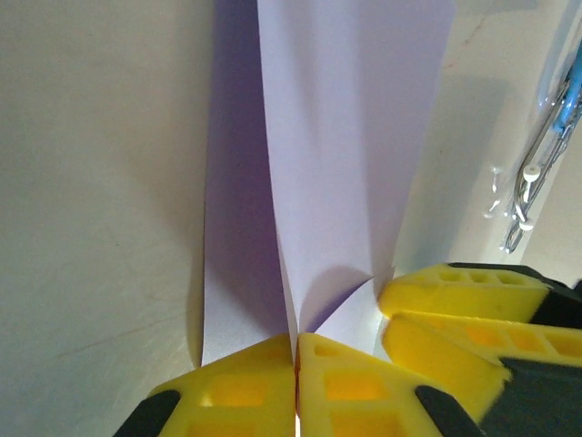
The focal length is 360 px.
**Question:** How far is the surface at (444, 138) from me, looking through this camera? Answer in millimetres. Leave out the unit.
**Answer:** 160

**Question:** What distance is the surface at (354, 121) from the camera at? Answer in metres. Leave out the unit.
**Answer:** 0.10

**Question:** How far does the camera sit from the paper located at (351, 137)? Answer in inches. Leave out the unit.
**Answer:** 4

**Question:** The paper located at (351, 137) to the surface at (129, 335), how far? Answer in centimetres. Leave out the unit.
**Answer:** 8

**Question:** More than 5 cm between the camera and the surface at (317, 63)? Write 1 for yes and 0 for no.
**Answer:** 1

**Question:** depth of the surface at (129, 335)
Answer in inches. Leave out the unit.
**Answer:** 3

